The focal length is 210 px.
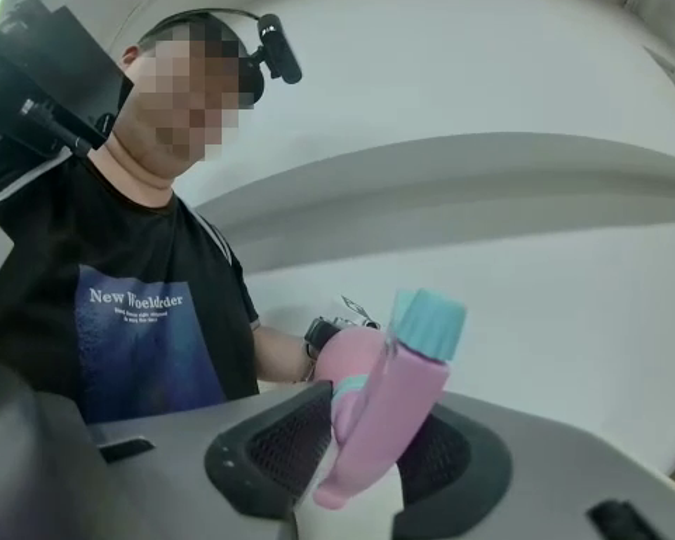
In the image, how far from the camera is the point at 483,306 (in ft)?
1.279

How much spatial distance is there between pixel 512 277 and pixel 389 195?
341mm

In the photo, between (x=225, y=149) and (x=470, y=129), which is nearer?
(x=470, y=129)

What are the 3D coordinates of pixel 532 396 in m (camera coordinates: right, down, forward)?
(0.432, 0.281, 0.318)

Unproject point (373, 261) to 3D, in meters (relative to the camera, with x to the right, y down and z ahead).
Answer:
(0.082, -0.019, 0.476)

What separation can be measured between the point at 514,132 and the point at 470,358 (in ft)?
1.490

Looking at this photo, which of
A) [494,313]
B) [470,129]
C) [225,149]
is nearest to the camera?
[470,129]

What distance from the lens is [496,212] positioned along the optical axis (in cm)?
41.1

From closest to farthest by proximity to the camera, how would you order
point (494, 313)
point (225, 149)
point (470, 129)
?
point (470, 129) < point (494, 313) < point (225, 149)

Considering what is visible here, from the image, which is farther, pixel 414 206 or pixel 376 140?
pixel 414 206

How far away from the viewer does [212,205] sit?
47.3cm

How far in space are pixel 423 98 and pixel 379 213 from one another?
0.862 feet

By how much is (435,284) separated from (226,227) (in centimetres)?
59.6

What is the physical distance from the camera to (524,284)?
0.368 m

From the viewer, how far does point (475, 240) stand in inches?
16.41

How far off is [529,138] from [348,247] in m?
0.442

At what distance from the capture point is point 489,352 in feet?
1.213

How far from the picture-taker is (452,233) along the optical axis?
1.426 feet

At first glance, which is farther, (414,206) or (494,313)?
(414,206)

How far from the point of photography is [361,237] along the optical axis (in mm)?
495

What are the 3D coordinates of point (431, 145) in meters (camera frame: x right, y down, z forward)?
(0.163, -0.226, 0.331)

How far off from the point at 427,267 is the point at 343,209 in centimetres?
24.4

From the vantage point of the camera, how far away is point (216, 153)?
0.475 metres
